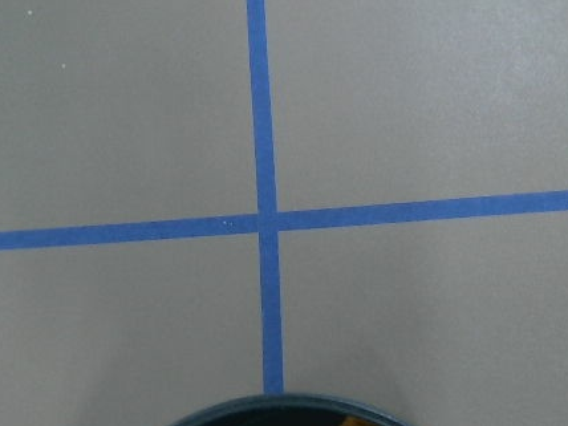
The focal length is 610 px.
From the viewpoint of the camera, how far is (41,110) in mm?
347

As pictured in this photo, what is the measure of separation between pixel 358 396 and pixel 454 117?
0.485ft

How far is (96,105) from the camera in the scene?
13.50 inches

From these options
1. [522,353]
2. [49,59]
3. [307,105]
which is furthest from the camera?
[49,59]

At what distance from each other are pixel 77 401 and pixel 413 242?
187 millimetres

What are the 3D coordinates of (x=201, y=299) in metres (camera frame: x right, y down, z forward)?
(-0.042, 0.044, 0.311)

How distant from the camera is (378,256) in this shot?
303 millimetres

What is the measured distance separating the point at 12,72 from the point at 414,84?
22.2 centimetres

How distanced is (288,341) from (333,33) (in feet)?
0.538

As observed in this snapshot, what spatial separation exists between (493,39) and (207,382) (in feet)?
0.748

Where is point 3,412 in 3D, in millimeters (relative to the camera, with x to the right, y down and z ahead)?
(-143, 102, 314)

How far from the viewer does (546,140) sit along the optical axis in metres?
0.303

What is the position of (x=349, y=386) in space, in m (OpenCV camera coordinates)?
(0.032, 0.084, 0.291)

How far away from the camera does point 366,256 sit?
0.997 ft

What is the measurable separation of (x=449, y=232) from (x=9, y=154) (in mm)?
239

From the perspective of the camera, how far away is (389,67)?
1.060 feet

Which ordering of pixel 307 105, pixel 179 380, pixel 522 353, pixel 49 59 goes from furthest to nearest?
pixel 49 59
pixel 307 105
pixel 179 380
pixel 522 353

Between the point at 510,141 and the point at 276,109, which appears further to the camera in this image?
the point at 276,109

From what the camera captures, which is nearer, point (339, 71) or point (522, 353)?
point (522, 353)

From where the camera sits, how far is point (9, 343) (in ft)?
1.053

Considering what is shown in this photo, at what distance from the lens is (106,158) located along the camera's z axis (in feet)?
1.099

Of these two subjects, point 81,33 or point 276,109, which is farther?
point 81,33

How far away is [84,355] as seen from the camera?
12.35 inches
